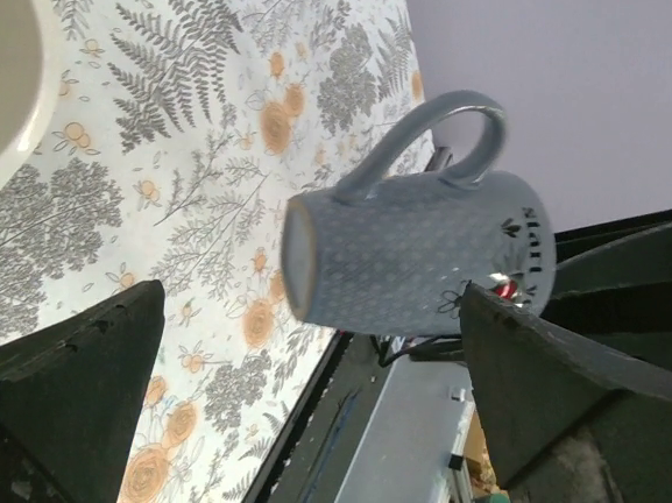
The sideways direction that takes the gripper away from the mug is left.
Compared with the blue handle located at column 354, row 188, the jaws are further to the left in the image.
